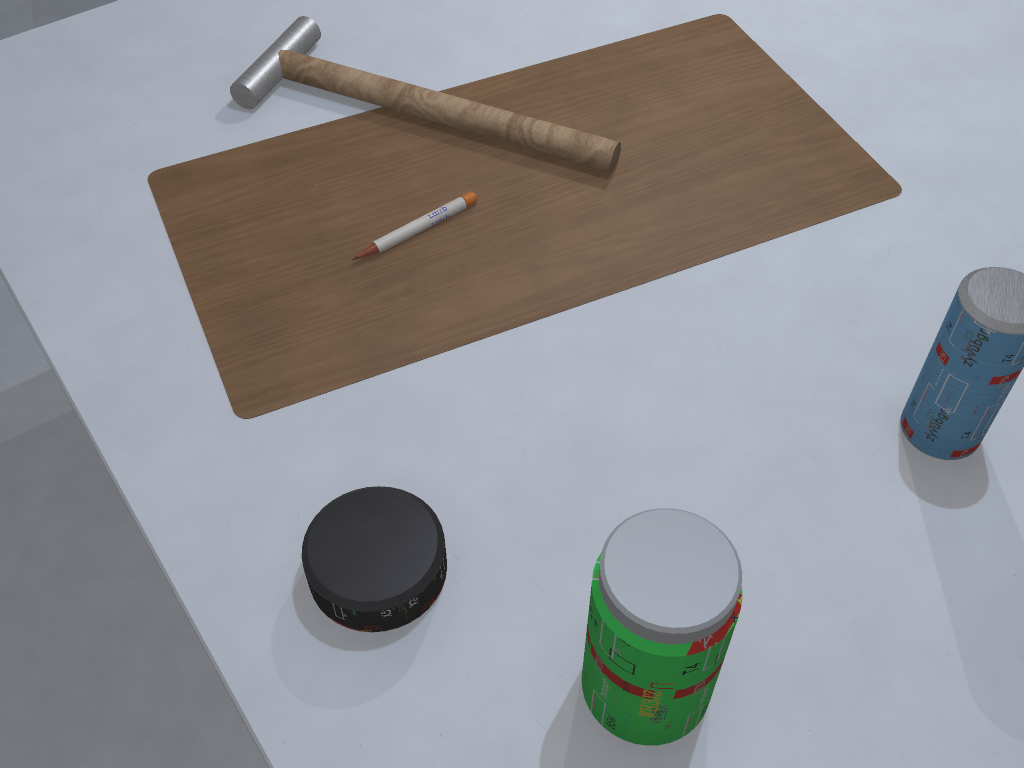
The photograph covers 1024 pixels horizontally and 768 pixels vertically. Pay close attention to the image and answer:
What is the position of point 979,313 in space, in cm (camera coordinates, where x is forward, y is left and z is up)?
(63.0, -26.8, 4.0)

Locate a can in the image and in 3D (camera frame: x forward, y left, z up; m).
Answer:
(969,366), at (0.655, -0.273, 0.010)

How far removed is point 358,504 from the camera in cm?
66.7

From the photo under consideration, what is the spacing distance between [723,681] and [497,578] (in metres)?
0.15

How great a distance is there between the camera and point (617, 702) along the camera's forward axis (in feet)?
1.88

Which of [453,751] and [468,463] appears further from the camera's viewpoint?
[468,463]

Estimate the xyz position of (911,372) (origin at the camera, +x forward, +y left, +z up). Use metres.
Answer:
(0.774, -0.282, 0.008)

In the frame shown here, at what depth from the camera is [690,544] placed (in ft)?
1.74

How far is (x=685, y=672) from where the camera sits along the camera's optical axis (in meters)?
0.53

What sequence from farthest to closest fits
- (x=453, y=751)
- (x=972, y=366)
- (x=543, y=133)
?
(x=543, y=133), (x=972, y=366), (x=453, y=751)

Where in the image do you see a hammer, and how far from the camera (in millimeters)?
(412, 100), 936 millimeters

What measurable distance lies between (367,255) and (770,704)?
1.441 feet

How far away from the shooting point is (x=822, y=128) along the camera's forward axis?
0.94 meters

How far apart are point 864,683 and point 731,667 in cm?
7.6

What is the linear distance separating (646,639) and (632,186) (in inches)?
18.72

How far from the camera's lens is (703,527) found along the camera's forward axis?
535 mm

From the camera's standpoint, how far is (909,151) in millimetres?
924

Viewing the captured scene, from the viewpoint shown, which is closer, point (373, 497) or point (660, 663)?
point (660, 663)

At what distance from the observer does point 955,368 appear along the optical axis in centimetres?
66.3
